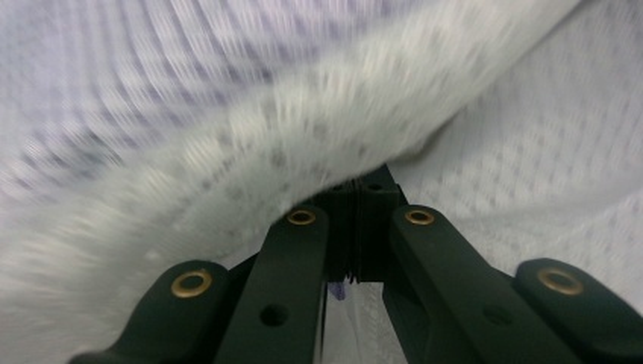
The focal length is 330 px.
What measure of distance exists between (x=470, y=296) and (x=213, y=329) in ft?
0.137

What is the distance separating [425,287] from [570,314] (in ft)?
0.071

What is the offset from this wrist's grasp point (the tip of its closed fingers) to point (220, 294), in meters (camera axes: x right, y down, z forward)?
(-0.022, 0.024, -0.050)

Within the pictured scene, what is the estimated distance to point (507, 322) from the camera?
48mm

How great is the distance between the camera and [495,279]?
5.6 cm

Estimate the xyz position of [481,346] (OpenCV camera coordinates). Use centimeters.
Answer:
(2.2, 2.2, 4.5)

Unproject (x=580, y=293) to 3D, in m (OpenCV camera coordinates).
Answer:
(0.043, 0.018, 0.054)

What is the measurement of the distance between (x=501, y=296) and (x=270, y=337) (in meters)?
0.037

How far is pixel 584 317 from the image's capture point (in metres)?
0.049

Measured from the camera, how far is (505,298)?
5.2cm

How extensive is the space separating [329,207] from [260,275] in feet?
0.115

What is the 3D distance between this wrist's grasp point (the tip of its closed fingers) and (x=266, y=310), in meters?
0.063

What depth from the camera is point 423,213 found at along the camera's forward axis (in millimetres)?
78

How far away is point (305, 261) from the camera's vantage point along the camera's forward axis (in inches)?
2.51

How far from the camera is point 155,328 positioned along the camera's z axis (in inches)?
1.95

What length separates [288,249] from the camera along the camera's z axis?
67 millimetres

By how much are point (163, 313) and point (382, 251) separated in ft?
0.182

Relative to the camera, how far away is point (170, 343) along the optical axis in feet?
0.153

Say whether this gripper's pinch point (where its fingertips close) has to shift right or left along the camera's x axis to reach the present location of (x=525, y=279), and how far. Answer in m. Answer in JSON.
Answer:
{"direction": "right", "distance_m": 0.031}

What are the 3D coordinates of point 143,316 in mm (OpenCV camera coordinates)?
(-29, 21, 52)
